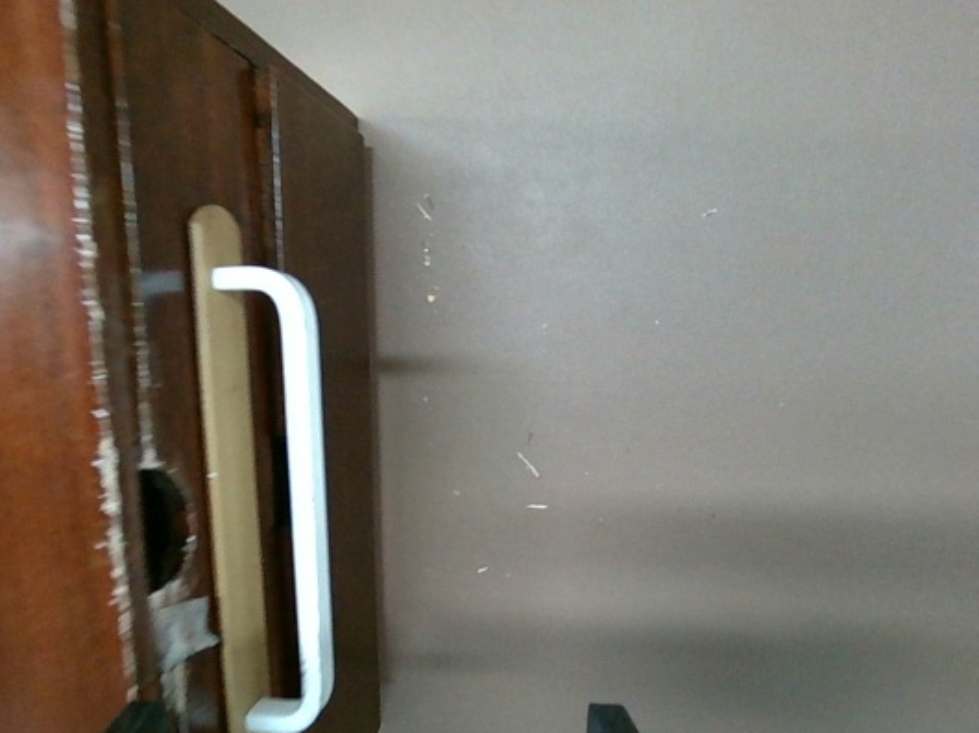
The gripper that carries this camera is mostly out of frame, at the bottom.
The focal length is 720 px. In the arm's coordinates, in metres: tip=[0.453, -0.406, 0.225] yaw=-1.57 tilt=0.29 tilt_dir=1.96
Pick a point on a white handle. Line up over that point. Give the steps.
White handle: at (303, 499)
Where the gripper would land: (517, 486)
Offset right in the image ≈ -0.048 m
Offset up in the image ≈ 0.032 m
Image right, in the arm's axes = (cos(yaw), sin(yaw)) = (cos(-1.57), sin(-1.57)) = (0.001, -1.000)
Image up, in the arm's axes = (-sin(yaw), cos(yaw)) = (1.000, 0.001)
Move = offset right × image right + offset up × image up = -0.048 × (0.001, -1.000) + 0.032 × (1.000, 0.001) = (0.032, 0.048) m
Target = tip + move = (0.453, -0.406) + (0.032, 0.048) = (0.485, -0.358) m
Length of the move = √(0.032² + 0.048²) = 0.058 m
Lined up before moving (within 0.02 m)? 0.058 ≥ 0.02, so no
